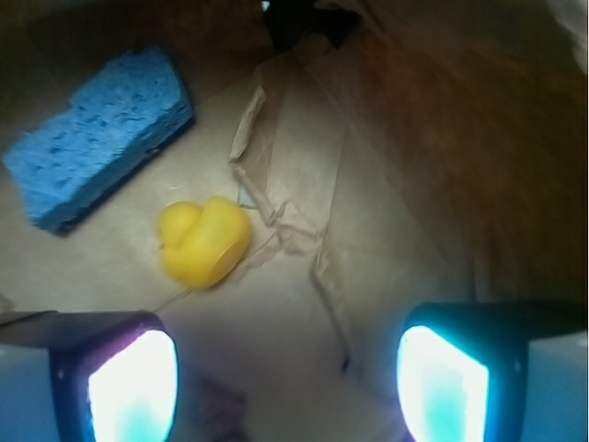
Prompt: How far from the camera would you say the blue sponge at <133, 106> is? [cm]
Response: 9.8 cm.

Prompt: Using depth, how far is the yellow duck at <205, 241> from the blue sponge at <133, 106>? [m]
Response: 0.051 m.

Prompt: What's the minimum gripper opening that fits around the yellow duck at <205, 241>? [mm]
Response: 28 mm.

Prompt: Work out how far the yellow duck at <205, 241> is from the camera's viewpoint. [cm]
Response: 9.4 cm.

